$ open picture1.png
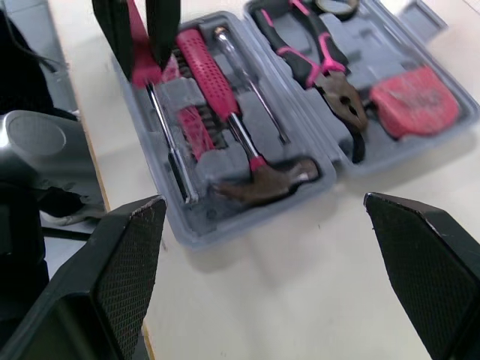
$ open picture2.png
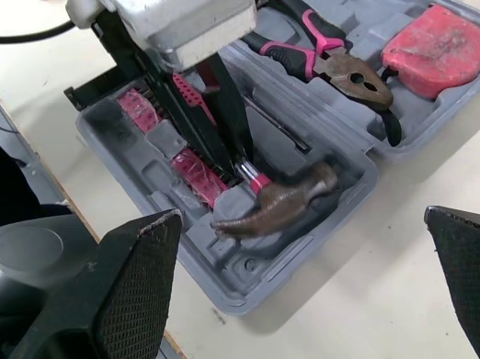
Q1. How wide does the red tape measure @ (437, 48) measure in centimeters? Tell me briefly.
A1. About 5.8 centimetres.

